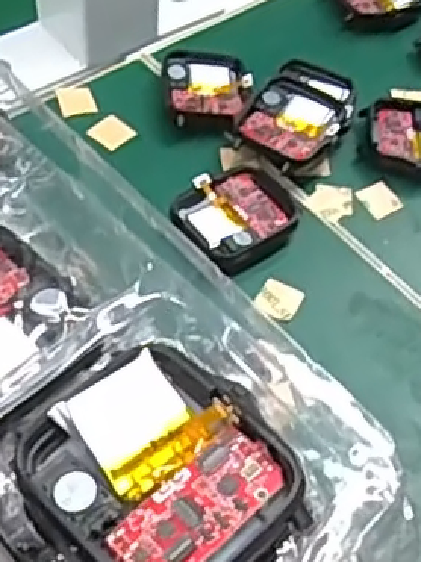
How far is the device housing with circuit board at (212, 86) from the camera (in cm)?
37.6
